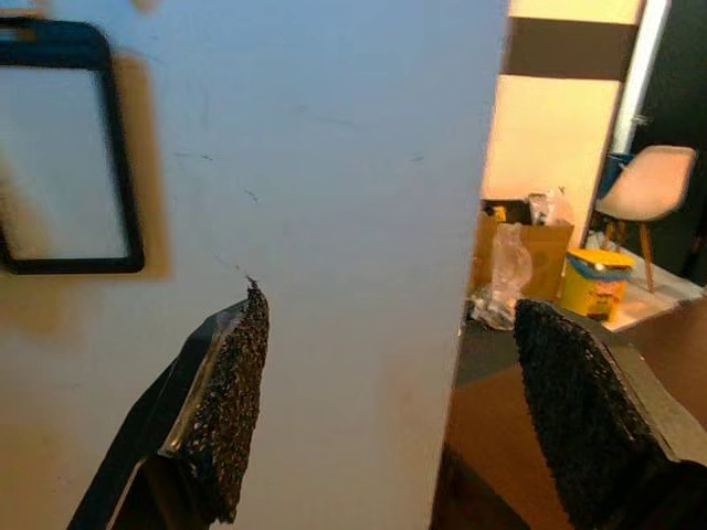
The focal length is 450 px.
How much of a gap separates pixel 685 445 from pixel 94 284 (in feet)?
0.782

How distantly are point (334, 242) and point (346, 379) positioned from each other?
87 mm

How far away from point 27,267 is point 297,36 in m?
0.162

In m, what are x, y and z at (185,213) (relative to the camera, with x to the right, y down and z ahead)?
(-0.083, -0.024, 0.219)

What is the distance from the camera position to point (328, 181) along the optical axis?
223 millimetres

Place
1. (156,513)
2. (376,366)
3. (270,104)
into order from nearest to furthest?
(156,513)
(270,104)
(376,366)

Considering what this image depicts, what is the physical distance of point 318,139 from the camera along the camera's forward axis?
0.707 ft

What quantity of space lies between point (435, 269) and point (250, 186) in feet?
0.354

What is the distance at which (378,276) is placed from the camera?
0.246 m

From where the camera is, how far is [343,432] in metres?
0.283

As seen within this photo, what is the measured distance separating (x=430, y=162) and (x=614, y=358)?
0.162 meters

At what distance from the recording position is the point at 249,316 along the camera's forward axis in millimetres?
94

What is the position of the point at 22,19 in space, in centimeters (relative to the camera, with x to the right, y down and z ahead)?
(-12.9, -9.5, 17.5)

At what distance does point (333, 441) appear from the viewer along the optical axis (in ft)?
0.934

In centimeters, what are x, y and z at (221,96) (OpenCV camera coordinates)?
(-6.0, -7.6, 20.3)

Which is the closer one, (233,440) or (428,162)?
(233,440)

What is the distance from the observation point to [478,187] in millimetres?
233

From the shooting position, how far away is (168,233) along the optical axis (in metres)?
0.221

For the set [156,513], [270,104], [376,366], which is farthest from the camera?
[376,366]

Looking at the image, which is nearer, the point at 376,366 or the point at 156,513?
the point at 156,513

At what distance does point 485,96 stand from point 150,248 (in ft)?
0.590

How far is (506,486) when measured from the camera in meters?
0.336

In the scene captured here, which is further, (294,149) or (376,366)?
(376,366)
